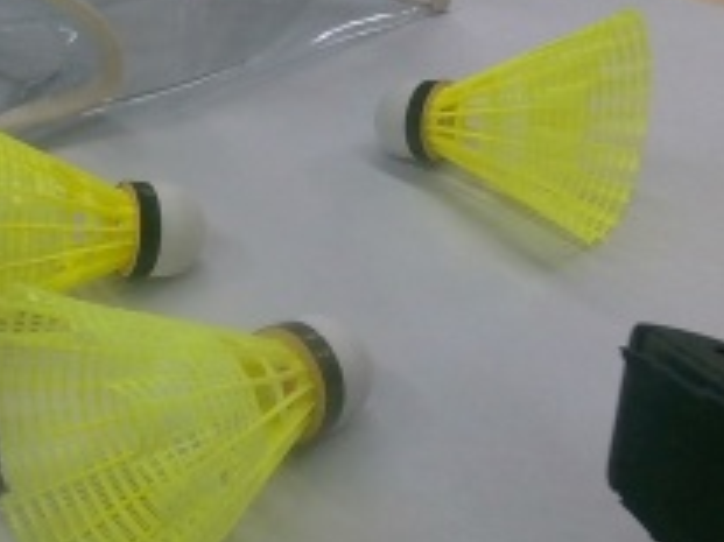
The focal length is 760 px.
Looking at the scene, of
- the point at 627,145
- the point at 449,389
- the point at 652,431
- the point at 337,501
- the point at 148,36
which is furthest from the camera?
the point at 148,36

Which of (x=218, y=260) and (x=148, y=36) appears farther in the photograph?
(x=148, y=36)

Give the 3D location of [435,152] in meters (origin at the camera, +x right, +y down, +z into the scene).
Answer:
(0.023, -0.039, 0.260)

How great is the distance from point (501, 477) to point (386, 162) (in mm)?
131

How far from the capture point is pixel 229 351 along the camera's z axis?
14.5 centimetres

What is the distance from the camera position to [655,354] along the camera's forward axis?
0.309 ft

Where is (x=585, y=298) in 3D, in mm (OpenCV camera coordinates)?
(61, 8, 224)

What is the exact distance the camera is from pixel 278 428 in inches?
5.83

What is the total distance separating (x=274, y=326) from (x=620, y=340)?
98mm

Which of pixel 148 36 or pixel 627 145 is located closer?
pixel 627 145

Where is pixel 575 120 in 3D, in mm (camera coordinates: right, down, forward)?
(62, -45, 243)

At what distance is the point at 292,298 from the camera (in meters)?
0.212

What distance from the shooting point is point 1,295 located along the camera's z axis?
6.57 inches

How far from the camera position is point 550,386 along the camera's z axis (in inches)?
7.73

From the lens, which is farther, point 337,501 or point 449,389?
point 449,389

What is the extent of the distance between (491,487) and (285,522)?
0.151 ft

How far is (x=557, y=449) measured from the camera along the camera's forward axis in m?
0.181

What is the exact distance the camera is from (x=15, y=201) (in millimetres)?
168

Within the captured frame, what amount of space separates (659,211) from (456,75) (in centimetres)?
10.8

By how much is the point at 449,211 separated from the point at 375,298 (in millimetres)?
50

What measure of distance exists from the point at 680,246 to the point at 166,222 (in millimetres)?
153

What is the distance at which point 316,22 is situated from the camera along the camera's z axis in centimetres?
36.2

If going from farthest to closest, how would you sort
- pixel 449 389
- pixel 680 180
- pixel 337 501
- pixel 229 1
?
pixel 229 1 > pixel 680 180 > pixel 449 389 > pixel 337 501
